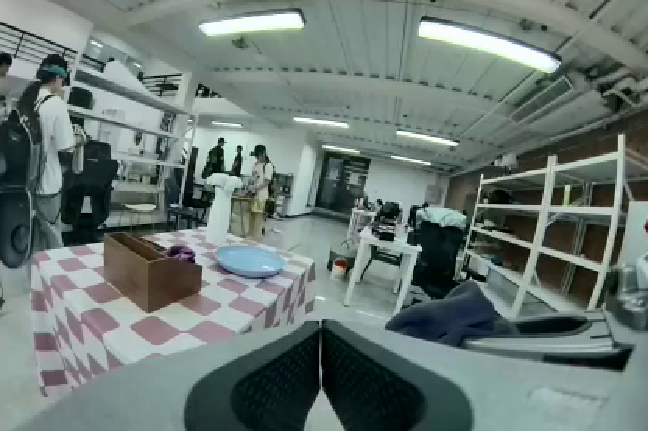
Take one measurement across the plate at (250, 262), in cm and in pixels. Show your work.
True size ≈ 24.1 cm
Opposite edges: (217, 262), (285, 262)
Size in pixels = 285 − 217 = 68 px
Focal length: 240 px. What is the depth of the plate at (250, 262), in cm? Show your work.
Distance = focal length × true size ÷ size in pixels = 240 × 24.1 ÷ 68 = 85.1 cm
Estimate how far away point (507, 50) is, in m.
1.43
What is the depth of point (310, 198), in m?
5.65
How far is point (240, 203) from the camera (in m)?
3.65
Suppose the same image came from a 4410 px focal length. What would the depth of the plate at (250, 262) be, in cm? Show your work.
Distance = focal length × true size ÷ size in pixels = 4410 × 24.1 ÷ 68 = 1563.0 cm
